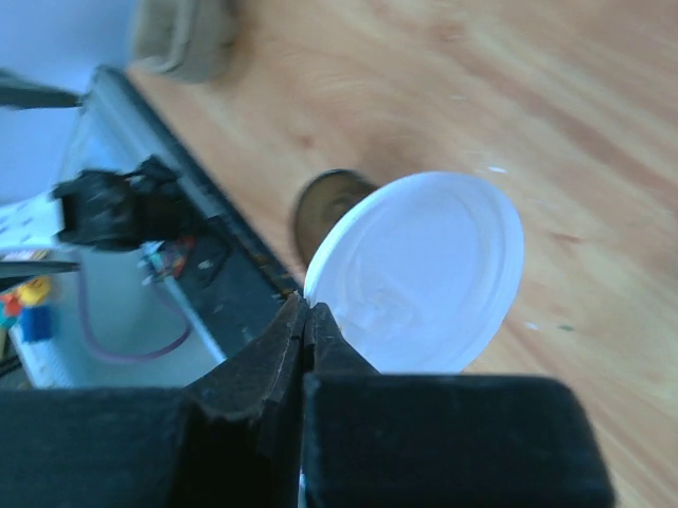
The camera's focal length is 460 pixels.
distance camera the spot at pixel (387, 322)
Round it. 17cm.
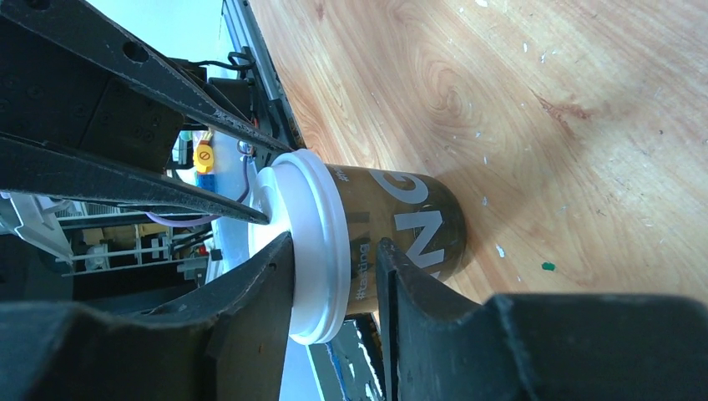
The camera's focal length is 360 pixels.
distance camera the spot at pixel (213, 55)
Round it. 77cm.
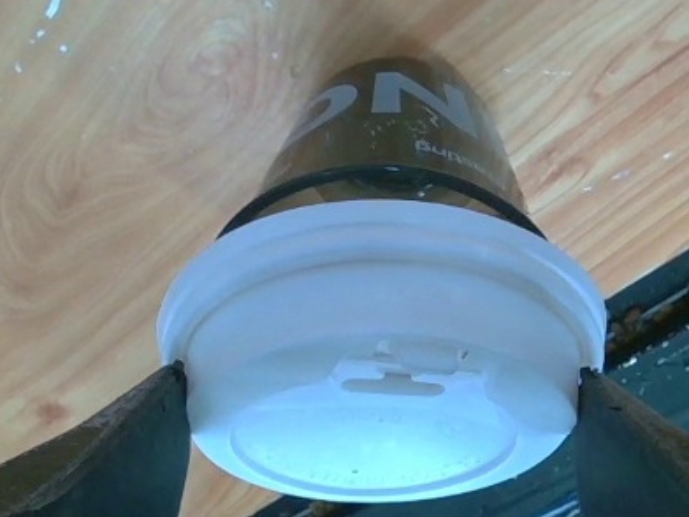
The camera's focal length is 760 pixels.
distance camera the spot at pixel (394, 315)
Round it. 12cm.
